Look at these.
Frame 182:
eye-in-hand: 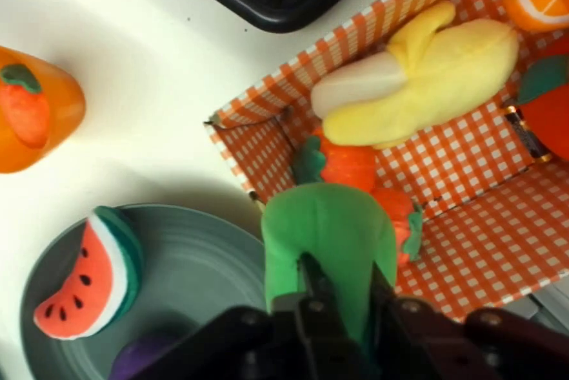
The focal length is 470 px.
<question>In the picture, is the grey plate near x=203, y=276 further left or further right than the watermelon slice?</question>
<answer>Right.</answer>
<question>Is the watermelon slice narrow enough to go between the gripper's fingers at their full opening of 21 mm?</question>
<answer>No.</answer>
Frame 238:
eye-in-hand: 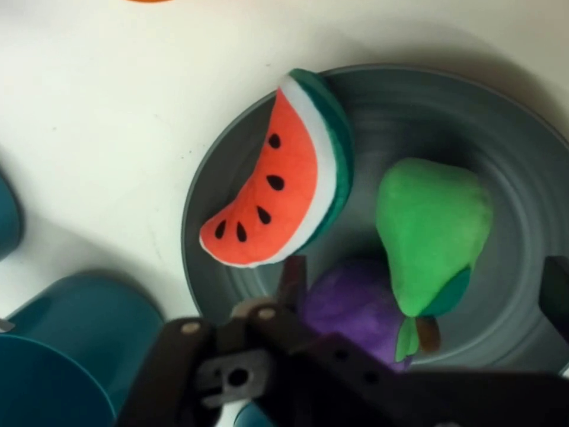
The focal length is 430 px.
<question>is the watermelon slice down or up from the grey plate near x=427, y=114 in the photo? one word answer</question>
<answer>Down.</answer>
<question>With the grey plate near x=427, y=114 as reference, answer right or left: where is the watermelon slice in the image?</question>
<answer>Left.</answer>
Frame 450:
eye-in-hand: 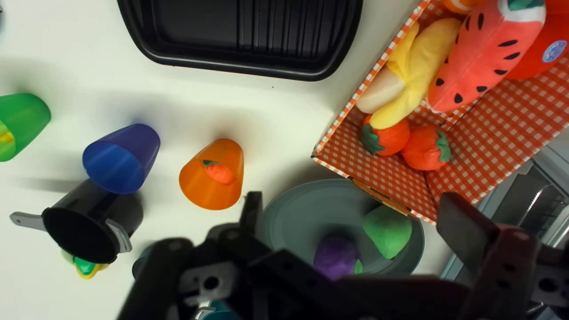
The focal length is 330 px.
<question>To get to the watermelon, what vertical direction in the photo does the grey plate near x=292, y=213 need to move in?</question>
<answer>Up.</answer>
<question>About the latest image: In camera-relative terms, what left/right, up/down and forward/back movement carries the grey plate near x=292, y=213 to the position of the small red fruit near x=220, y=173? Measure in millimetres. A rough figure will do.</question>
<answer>Left by 94 mm, then up by 63 mm, then back by 76 mm.</answer>
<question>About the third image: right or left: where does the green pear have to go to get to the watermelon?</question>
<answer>Right.</answer>
